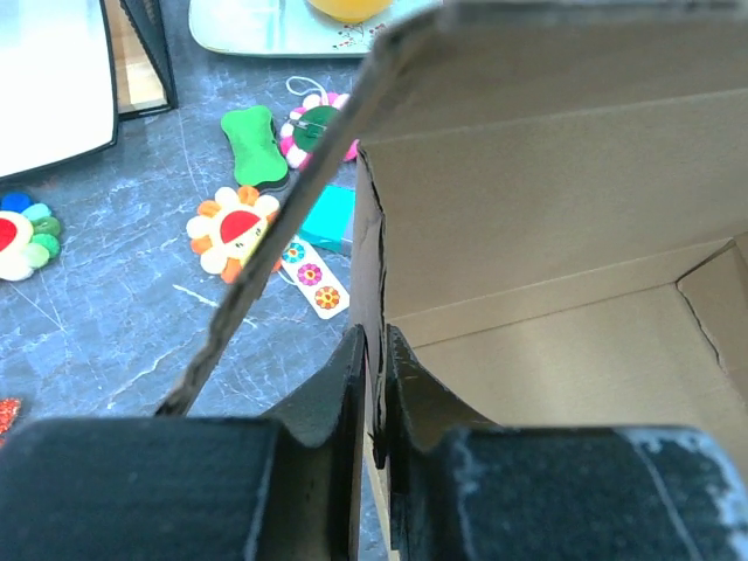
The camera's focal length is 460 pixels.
Side of the flower sticker strip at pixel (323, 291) the gripper is on (as seen in the image): right
In the image, the sideways direction away from the pale plate at pixel (253, 28) for the gripper is right.
The way the pale plate at pixel (253, 28) must go, vertically in the frame, to land at the flower sticker strip is down.
